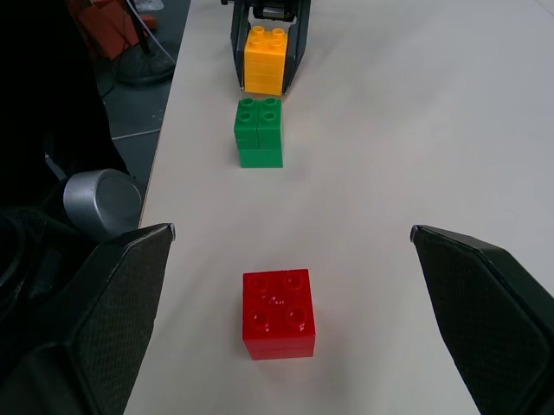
<question>I need the length of the green cube at pixel (x=248, y=107).
Options: 1.8 cm | 3.5 cm</question>
<answer>3.5 cm</answer>
<question>How broad is the red cube at pixel (x=278, y=310)?
Options: 1.5 cm | 3.0 cm | 12.6 cm | 6.1 cm</question>
<answer>3.0 cm</answer>
<question>need width of the green cube at pixel (x=248, y=107)
Options: 3.2 cm | 1.5 cm | 7.1 cm</question>
<answer>1.5 cm</answer>
<question>What distance separates the red cube at pixel (x=278, y=310) from the green cube at pixel (x=248, y=107)?
Options: 8.6 cm | 13.6 cm</question>
<answer>13.6 cm</answer>
<question>Say which is nearer to the lens: the green cube at pixel (x=248, y=107) or the red cube at pixel (x=278, y=310).
Options: the green cube | the red cube</question>
<answer>the red cube</answer>
